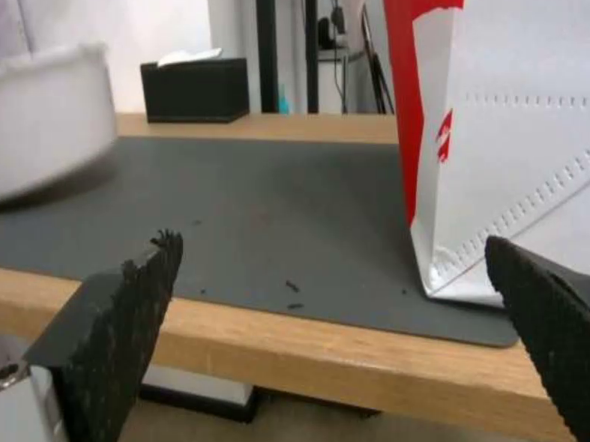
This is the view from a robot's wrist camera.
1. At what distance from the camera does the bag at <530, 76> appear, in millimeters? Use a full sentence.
The bag at <530, 76> has a depth from the camera of 195 millimeters.
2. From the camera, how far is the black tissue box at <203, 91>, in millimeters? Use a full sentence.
From where the picture was taken, the black tissue box at <203, 91> is about 771 millimeters away.
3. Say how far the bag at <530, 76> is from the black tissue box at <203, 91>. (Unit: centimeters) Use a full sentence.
The direct distance between the bag at <530, 76> and the black tissue box at <203, 91> works out to 69.2 centimeters.
